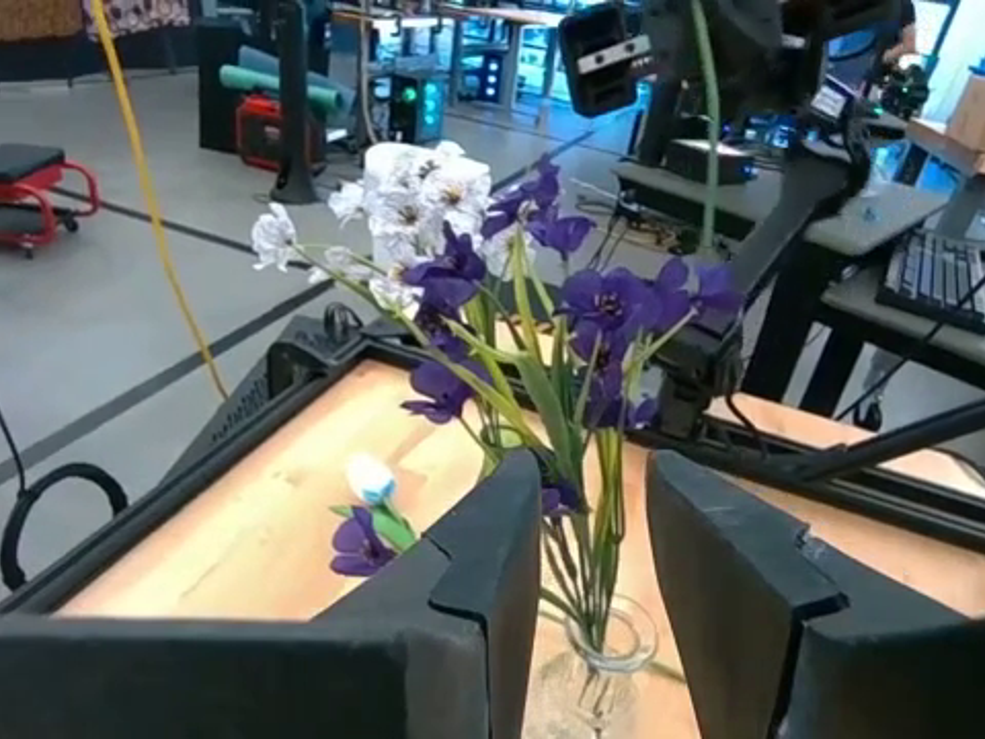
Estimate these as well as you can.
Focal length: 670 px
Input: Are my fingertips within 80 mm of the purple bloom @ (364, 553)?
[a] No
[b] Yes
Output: [a] No
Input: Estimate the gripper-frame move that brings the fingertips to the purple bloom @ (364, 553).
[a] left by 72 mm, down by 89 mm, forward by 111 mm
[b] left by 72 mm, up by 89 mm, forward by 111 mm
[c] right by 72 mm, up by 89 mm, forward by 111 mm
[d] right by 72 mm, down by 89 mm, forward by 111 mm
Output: [a] left by 72 mm, down by 89 mm, forward by 111 mm
